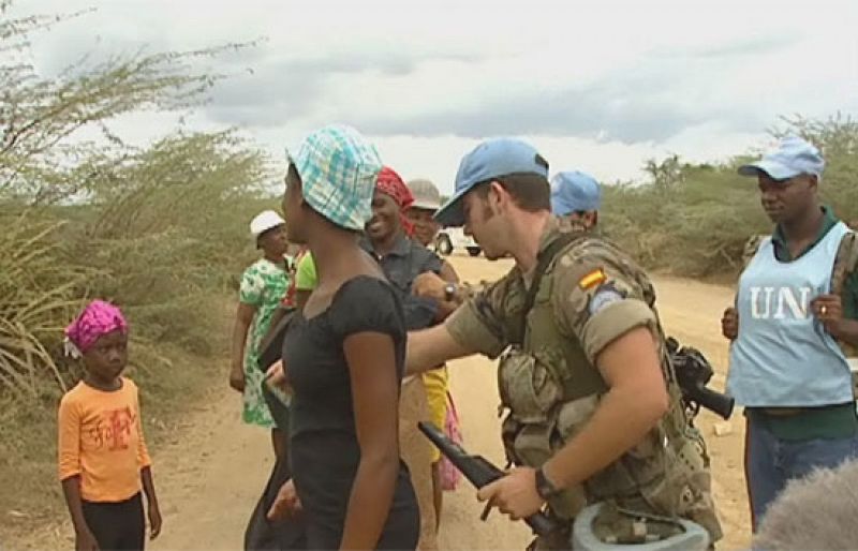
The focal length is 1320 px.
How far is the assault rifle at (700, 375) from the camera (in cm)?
350.0
